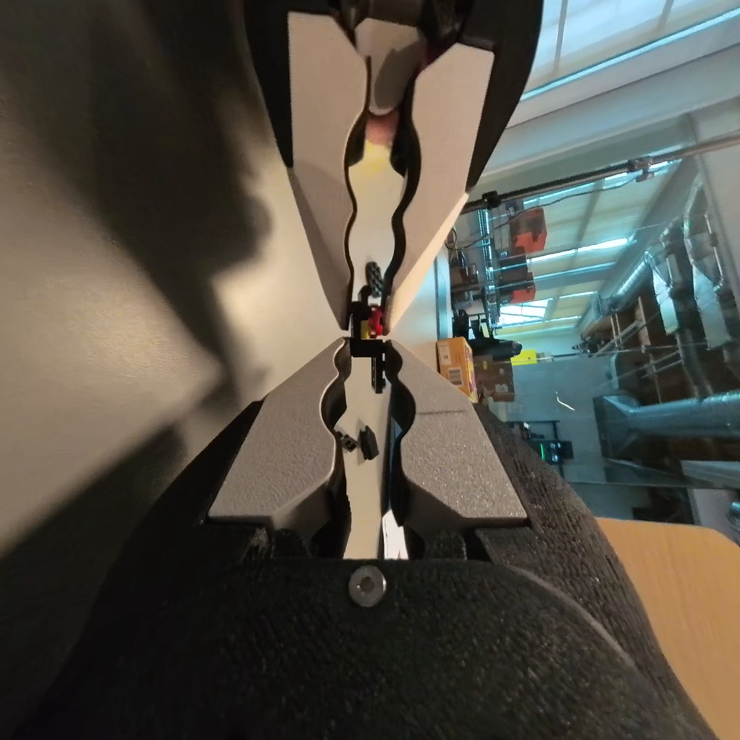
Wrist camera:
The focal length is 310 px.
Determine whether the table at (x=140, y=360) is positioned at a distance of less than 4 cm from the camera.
no

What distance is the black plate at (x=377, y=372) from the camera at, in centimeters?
13.6

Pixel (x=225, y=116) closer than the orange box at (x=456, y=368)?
yes

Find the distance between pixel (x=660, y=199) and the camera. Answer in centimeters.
376.2

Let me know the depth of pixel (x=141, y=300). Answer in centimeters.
9.7

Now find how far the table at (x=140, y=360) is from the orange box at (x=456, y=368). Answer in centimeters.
46.4

